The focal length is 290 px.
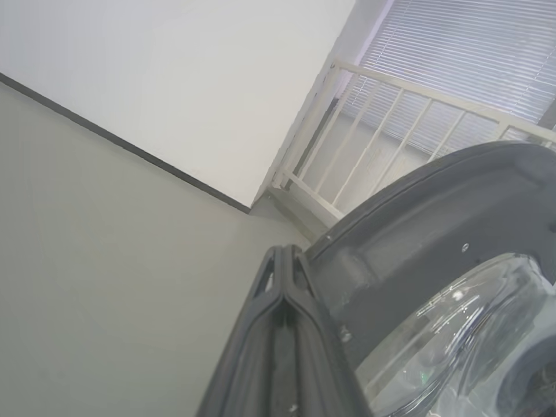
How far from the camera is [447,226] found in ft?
0.545

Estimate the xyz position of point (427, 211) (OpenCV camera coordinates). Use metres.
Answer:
(0.091, 0.002, 0.167)

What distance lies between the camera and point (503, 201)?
0.173 meters

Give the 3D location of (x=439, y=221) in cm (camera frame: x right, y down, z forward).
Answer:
(9.8, 0.8, 16.6)

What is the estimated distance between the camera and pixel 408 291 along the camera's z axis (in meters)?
0.167

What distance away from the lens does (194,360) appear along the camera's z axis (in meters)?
0.683

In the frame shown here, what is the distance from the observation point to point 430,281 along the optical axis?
6.77 inches

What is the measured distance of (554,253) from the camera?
23.6 centimetres

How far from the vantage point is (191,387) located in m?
0.625

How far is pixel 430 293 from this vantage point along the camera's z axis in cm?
17.7

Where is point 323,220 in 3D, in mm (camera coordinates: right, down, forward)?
(250, 67, 1532)

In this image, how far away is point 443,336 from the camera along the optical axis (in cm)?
19.1
